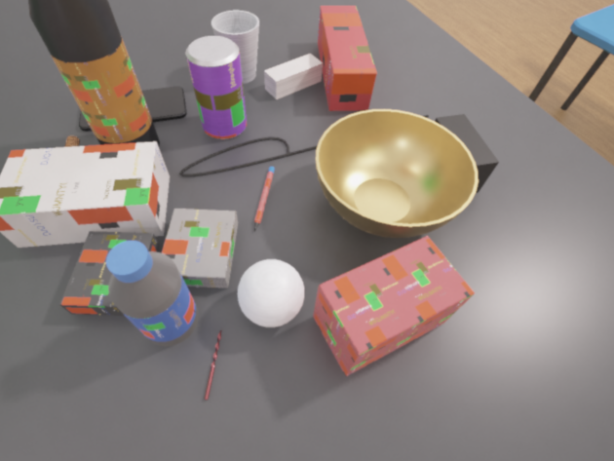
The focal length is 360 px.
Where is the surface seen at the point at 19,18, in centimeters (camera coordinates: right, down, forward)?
(-56.4, -41.7, 70.0)

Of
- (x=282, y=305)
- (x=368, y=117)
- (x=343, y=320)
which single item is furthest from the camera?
(x=368, y=117)

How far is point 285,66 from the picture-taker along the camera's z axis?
589mm

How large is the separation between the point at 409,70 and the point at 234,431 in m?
0.624

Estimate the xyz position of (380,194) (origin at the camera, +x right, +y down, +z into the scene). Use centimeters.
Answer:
(9.7, -4.7, 48.6)

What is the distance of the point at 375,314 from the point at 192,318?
0.179 meters

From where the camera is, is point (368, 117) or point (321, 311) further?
point (368, 117)

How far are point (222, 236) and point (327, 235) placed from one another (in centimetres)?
12.7

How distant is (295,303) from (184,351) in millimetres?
124

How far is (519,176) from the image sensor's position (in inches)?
20.56

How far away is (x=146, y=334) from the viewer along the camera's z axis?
13.32 inches

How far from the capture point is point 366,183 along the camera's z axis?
49.5 centimetres

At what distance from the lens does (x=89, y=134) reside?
0.528 m

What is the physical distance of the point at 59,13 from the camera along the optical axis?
0.338 m

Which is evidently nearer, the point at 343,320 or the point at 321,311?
the point at 343,320

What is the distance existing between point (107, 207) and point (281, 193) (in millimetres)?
206

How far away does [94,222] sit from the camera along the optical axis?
39.8 centimetres

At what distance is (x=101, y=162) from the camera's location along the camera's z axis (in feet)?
1.358

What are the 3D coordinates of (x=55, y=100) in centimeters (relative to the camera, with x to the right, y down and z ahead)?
(-39.9, -20.5, 56.6)

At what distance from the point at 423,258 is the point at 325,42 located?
42.9 cm

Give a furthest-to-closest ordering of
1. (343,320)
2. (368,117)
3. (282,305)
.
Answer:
(368,117)
(282,305)
(343,320)

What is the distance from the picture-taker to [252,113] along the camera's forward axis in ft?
1.875

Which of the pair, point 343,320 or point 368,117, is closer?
point 343,320
